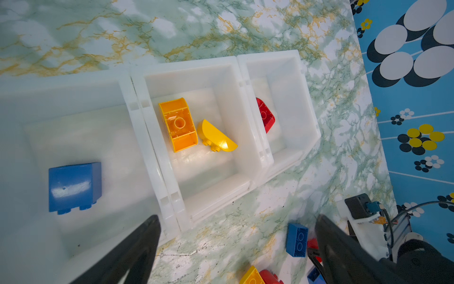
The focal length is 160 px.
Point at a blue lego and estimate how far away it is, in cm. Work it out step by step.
Position in the image: (74, 181)
Edge pixels: (72, 165), (77, 206)
Apparent span = √((77 - 72)² + (206 - 165)²) = 41 px
Physical span ≈ 3.9 cm
Depth = focal length · physical span / apparent span = 160 · 3.9 / 41 = 15.2 cm
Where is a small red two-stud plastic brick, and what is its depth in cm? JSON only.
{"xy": [268, 118], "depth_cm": 28.6}
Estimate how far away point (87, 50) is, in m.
0.199
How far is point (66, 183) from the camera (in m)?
0.155
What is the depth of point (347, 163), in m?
0.422
